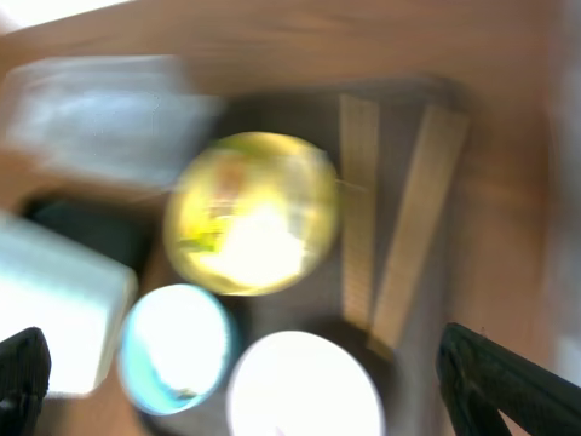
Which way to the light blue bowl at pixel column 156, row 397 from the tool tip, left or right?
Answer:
It's left for the light blue bowl at pixel column 156, row 397.
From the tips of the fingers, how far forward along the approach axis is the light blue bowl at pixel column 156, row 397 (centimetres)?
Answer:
I'd say 21 centimetres.
